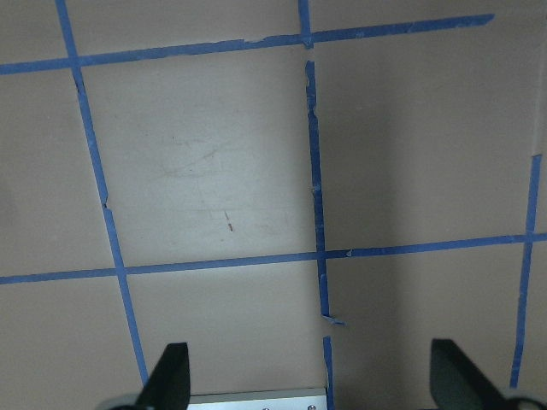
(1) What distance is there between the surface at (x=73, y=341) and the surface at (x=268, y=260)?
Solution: A straight line from the surface at (x=73, y=341) to the surface at (x=268, y=260) would be 0.277 m long.
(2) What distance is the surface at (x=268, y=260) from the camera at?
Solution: The distance between the lens and the surface at (x=268, y=260) is 0.467 m.
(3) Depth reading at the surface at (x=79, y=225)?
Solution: The scene depth at the surface at (x=79, y=225) is 0.456 m.
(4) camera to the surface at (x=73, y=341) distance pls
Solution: Measured from the camera, the surface at (x=73, y=341) is 0.505 m away.
